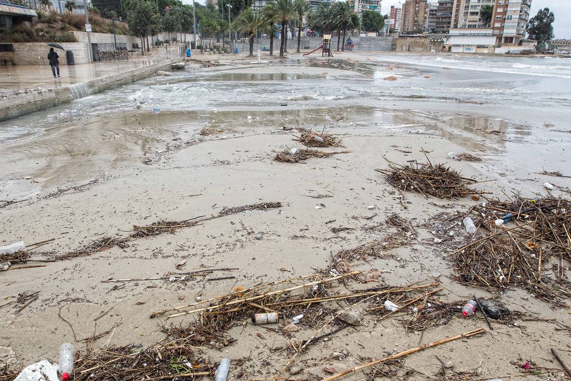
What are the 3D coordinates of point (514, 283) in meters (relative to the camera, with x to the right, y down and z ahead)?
(2.22, 0.91, 3.90)

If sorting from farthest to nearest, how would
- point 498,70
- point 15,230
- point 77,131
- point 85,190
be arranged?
1. point 498,70
2. point 77,131
3. point 85,190
4. point 15,230

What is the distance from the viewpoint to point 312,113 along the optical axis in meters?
13.3

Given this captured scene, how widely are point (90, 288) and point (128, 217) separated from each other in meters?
1.60

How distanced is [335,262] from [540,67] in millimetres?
56921

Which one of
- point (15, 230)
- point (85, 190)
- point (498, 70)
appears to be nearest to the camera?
point (15, 230)

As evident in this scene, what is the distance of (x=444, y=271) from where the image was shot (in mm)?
4079

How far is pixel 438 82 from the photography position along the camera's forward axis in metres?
25.8

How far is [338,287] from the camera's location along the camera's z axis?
12.1 ft

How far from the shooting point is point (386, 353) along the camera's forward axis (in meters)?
2.90

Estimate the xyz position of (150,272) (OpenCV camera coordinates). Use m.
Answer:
(-1.36, 0.82, 3.84)

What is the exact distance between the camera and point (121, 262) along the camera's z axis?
13.2 ft

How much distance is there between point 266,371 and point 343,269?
1.55m

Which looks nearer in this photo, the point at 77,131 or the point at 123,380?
the point at 123,380

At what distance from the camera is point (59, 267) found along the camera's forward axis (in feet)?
12.8

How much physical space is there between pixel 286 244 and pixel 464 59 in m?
79.8

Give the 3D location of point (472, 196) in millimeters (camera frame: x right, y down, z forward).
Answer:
(2825, 93, 6083)

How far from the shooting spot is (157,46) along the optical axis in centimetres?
6175

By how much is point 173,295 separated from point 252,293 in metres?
0.71

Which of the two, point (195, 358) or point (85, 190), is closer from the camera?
point (195, 358)

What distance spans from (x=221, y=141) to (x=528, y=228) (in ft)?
20.5

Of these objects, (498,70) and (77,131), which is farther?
(498,70)

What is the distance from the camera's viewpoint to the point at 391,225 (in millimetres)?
5110
